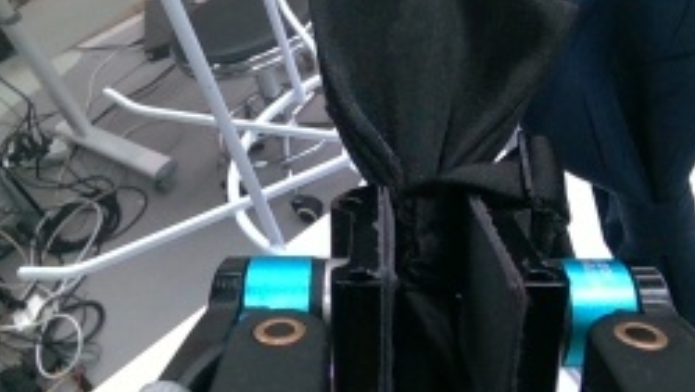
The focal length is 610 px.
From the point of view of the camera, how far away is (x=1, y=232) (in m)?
1.462

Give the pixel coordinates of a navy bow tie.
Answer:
[654, 95]

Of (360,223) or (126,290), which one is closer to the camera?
(360,223)

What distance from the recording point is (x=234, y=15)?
1258mm

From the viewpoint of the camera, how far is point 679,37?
0.117 metres

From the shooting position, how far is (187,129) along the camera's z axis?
1.771 metres

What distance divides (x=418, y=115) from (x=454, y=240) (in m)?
0.019

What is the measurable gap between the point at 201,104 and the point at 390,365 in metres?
1.857

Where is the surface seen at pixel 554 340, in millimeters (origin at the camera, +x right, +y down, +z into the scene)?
(26, 18, 75)

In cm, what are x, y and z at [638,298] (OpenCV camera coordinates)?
(3.9, 1.4, 7.8)

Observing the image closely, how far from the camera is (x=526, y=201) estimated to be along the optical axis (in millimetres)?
91

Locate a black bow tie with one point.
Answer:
[432, 54]

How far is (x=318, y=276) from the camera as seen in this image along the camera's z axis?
8.6 cm

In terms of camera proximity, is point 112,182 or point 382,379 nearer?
point 382,379

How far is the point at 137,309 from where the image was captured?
4.392ft

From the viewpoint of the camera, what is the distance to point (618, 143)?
0.131 meters

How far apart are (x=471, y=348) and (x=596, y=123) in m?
0.070

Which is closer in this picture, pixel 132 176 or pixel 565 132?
pixel 565 132

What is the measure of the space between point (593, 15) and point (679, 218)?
52 millimetres
